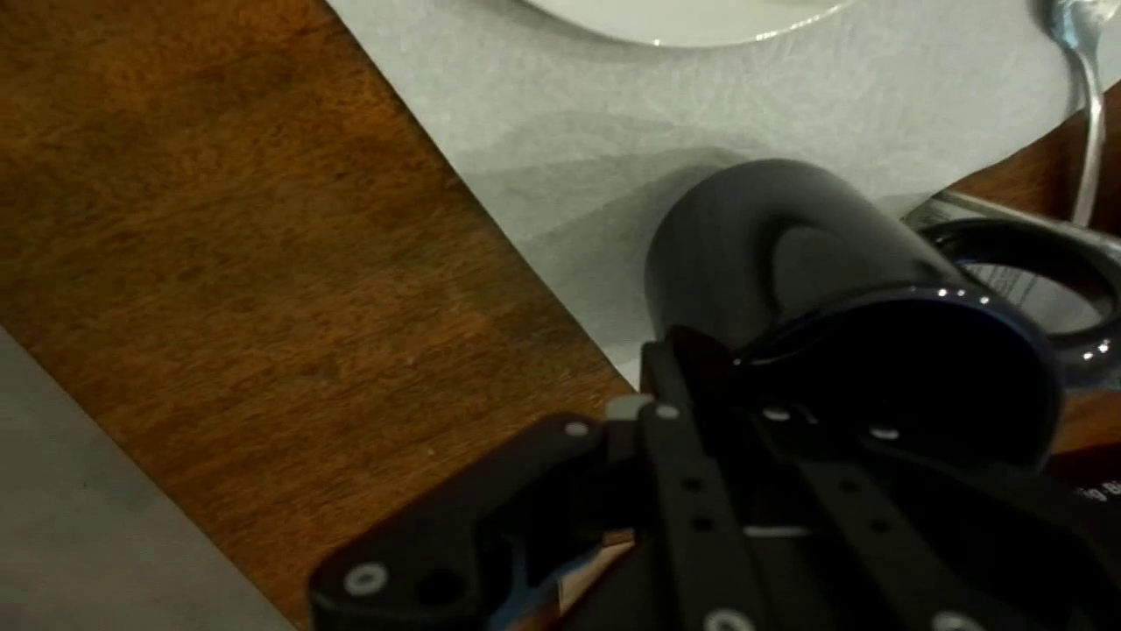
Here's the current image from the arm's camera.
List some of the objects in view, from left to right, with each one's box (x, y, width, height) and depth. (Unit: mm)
1. white paper placemat: [0, 328, 295, 303]; 1067 mm
2. white paper placemat: [329, 0, 748, 383]; 221 mm

